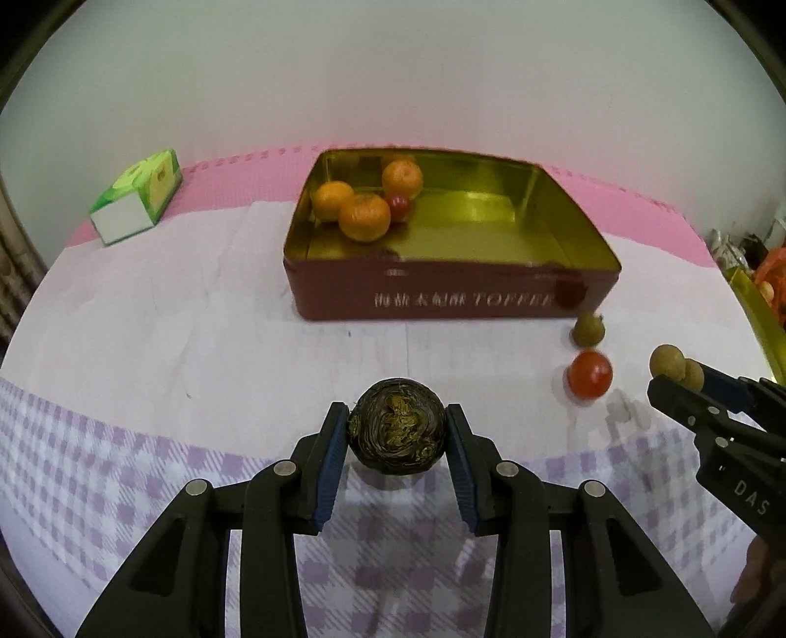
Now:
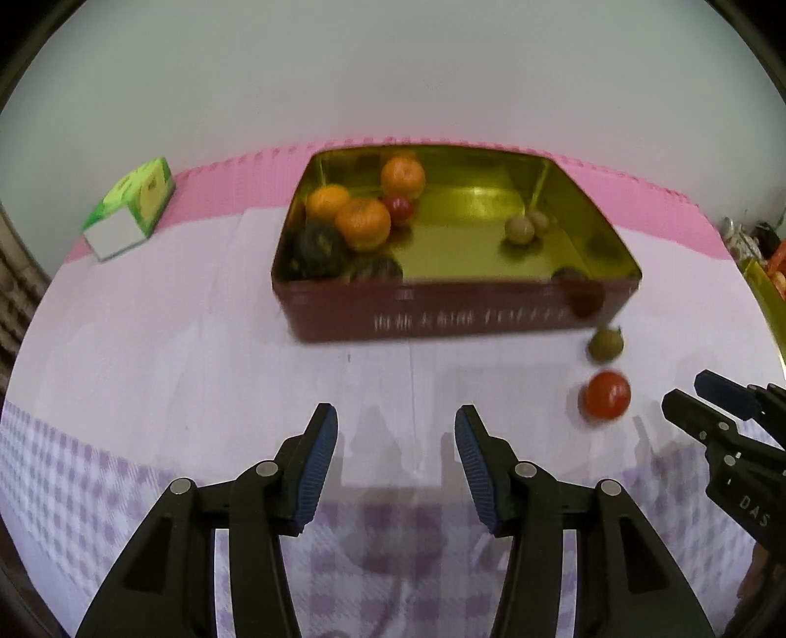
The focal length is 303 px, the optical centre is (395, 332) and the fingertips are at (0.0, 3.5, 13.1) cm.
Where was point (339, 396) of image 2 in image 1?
[339, 368]
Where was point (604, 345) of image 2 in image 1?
[587, 329]
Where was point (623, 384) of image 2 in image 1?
[605, 364]
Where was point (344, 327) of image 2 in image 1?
[346, 304]
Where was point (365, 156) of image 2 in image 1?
[367, 157]
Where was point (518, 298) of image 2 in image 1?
[506, 283]
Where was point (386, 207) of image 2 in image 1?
[387, 202]
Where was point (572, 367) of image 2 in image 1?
[556, 350]
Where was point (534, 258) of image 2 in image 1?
[523, 251]
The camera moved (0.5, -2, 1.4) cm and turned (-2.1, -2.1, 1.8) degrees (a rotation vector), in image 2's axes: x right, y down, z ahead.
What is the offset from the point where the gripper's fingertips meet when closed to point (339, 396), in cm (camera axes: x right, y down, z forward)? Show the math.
Match in image 1: (339, 368)
Lens distortion: small
Without the rotation = (339, 368) rotated by (2.1, 2.1, -1.8) degrees = (352, 358)
Shift in y = 358 - 396 = -38 px
Pixels from centre = 358 - 332 = 26 px
Depth = (focal length * move down - pixels from centre * move ahead) / shift = (303 * (-2) - 26 * 1.4) / (-38) = (-606 - 36.4) / (-38) = -642.4 / (-38) = 16.9 cm
Right of the camera ≈ -3.2 cm
Down from the camera ≈ 3.7 cm
Offset = (right, down, depth) - fingertips = (-3.2, 3.7, 16.9) - (0.0, 3.5, 13.1) = (-3.2, 0.2, 3.8) cm
If I closed now, would that point be between the fingertips? no
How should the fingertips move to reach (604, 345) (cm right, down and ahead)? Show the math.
Match in image 1: (587, 329)
Lens distortion: too large to triangulate
Depth by eye ≈ 16.1 cm
Right of the camera ≈ 13.4 cm
Down from the camera ≈ 0.9 cm
Offset = (right, down, depth) - fingertips = (13.4, 0.9, 16.1) - (0.0, 3.5, 13.1) = (13.4, -2.6, 3.0) cm
If I closed now, would that point be between the fingertips? no
